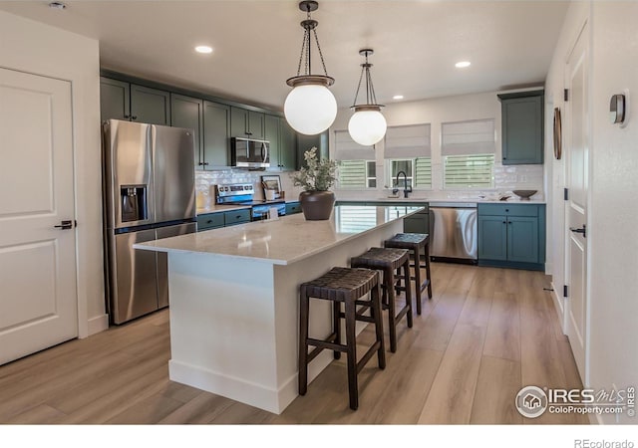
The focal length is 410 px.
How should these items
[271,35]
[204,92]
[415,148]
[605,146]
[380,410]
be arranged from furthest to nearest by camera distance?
[415,148] → [204,92] → [271,35] → [380,410] → [605,146]

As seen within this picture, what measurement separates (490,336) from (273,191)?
13.8 feet

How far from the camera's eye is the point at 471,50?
12.5ft

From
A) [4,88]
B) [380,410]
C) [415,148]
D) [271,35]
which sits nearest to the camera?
[380,410]

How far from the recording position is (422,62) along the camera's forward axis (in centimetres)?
416

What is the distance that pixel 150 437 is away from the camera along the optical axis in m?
1.89

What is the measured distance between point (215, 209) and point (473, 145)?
380 cm

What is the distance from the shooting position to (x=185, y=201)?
4.11 m

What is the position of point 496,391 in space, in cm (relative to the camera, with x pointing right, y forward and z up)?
(100, 229, -95)

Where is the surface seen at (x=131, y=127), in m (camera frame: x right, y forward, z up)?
(-1.63, 3.51, 0.83)

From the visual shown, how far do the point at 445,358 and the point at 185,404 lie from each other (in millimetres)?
1667

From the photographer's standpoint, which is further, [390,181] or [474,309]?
[390,181]

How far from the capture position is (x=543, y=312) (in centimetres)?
363

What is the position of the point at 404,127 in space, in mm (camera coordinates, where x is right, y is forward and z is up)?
(1353, 6434, 1527)

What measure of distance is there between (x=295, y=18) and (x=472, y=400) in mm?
2790

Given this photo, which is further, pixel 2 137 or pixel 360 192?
pixel 360 192

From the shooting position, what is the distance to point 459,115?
5.98 meters

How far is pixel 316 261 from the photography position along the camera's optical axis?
2.56 meters

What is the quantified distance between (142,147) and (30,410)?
86.8 inches

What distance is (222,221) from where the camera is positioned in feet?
15.9

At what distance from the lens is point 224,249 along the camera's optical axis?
2088 millimetres

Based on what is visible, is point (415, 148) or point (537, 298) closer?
point (537, 298)

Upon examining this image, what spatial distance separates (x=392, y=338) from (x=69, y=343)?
2482 millimetres
